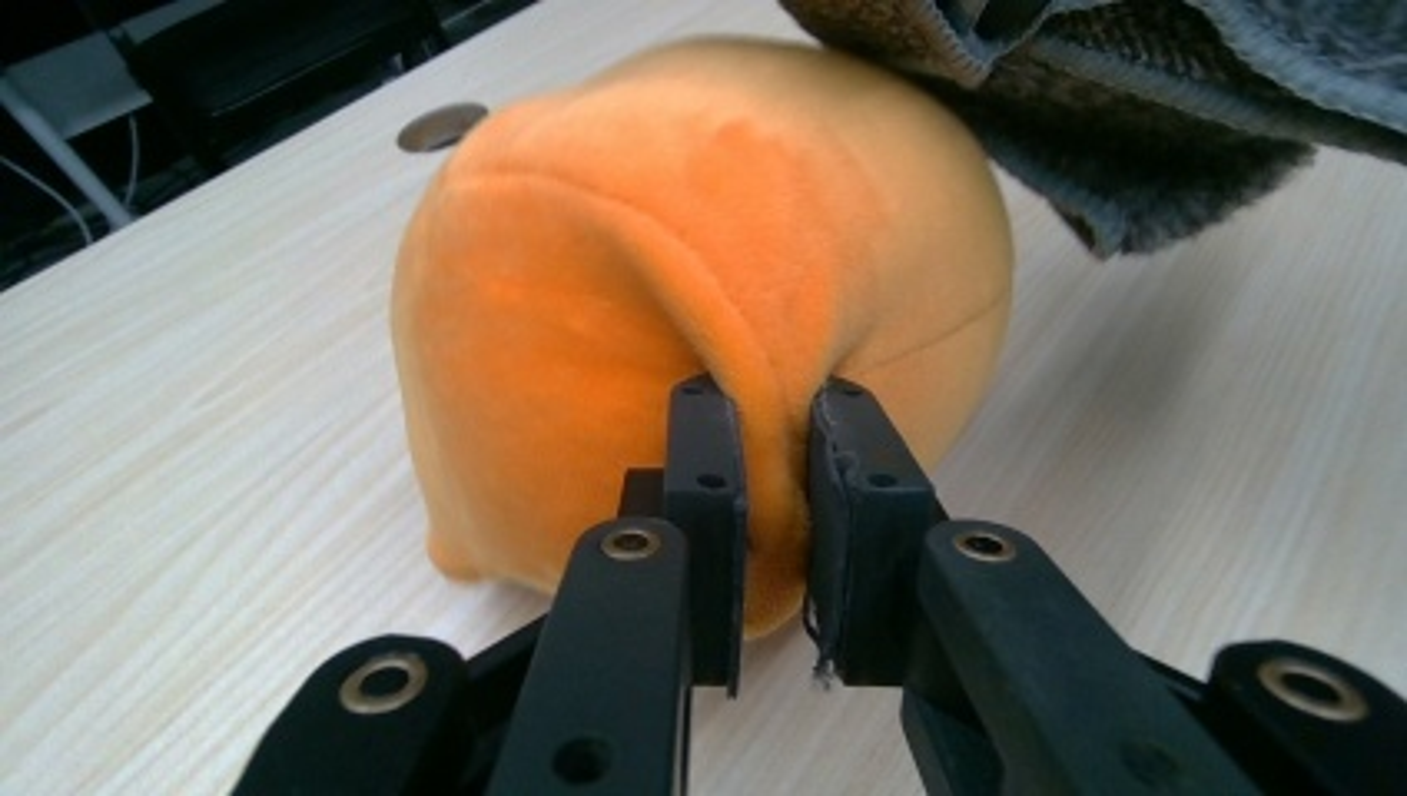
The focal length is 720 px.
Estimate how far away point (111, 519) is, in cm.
22.6
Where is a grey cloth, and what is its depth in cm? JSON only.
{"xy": [1110, 124], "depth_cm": 14.7}
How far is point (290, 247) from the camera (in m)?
0.320
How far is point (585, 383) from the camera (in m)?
0.098
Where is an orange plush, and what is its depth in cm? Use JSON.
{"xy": [721, 213], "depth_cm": 9.5}
